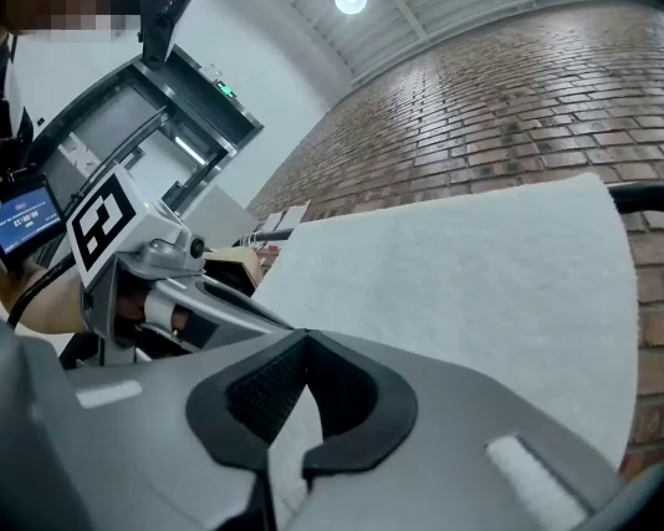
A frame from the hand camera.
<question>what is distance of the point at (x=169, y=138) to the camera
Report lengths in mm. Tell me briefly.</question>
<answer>Looking through the camera, the point at (x=169, y=138) is about 2539 mm away.</answer>
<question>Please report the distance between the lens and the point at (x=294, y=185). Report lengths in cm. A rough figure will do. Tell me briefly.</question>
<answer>The estimated depth of the point at (x=294, y=185) from the camera is 122 cm.</answer>
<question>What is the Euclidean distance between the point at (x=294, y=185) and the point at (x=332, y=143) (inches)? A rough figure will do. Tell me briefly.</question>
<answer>The point at (x=332, y=143) lies at a distance from the point at (x=294, y=185) of about 18 in.</answer>
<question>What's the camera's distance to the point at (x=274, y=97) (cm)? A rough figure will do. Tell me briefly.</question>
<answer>Measured from the camera, the point at (x=274, y=97) is 188 cm away.</answer>
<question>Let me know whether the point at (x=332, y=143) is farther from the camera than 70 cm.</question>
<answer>Yep</answer>
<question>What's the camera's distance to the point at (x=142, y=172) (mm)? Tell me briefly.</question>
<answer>From the viewpoint of this photo, the point at (x=142, y=172) is 2343 mm away.</answer>
